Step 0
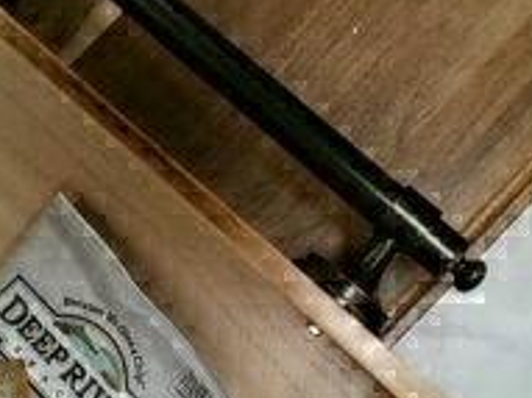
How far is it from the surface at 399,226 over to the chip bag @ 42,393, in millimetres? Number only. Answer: 176
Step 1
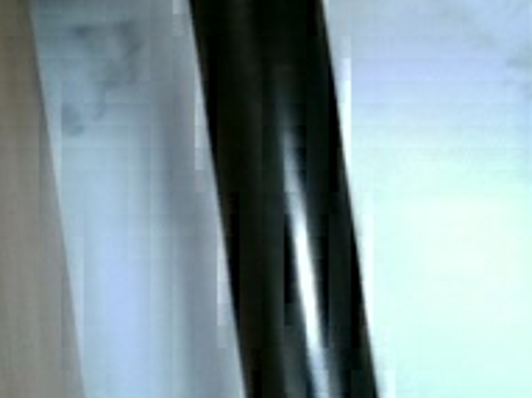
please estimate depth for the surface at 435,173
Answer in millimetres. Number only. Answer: 220
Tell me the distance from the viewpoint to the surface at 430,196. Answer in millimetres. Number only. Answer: 220
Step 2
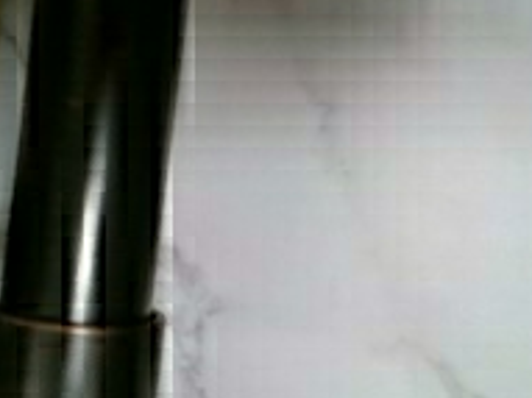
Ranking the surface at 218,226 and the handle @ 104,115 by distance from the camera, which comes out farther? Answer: surface at 218,226
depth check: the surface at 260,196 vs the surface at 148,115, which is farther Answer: surface at 260,196
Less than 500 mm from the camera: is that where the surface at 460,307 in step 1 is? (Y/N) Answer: Y
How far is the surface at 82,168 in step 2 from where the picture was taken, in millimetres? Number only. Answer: 111
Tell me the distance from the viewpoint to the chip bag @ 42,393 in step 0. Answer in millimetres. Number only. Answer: 390
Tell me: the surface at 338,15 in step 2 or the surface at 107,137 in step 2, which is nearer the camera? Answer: surface at 107,137 in step 2
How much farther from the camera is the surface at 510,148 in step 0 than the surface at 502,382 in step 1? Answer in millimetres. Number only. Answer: 219
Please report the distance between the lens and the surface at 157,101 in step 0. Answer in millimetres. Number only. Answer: 450
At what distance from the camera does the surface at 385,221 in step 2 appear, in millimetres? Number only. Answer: 204
